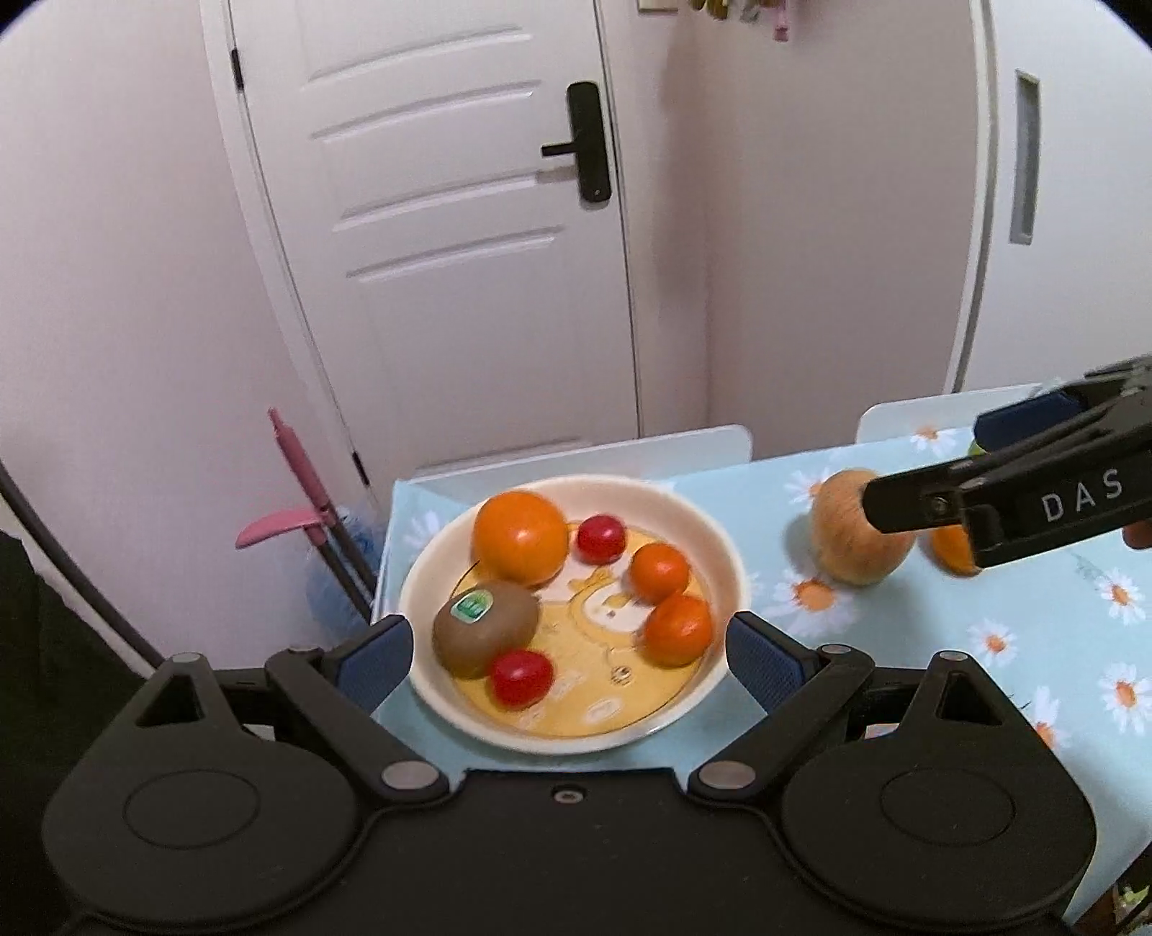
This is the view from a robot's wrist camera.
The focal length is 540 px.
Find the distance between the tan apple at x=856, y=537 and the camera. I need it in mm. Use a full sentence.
The tan apple at x=856, y=537 lies at roughly 277 mm from the camera.
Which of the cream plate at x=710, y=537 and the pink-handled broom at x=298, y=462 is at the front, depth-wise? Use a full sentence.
Between the pink-handled broom at x=298, y=462 and the cream plate at x=710, y=537, the nearer to the camera turns out to be the cream plate.
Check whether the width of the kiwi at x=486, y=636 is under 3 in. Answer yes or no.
yes
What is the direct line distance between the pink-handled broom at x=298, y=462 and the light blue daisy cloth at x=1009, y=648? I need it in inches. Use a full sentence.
The pink-handled broom at x=298, y=462 and the light blue daisy cloth at x=1009, y=648 are 23.2 in apart.
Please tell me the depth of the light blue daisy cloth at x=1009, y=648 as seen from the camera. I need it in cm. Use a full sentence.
The camera sees the light blue daisy cloth at x=1009, y=648 at a depth of 24.5 cm.
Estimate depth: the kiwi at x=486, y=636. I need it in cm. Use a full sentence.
The distance between the lens and the kiwi at x=486, y=636 is 27.4 cm.
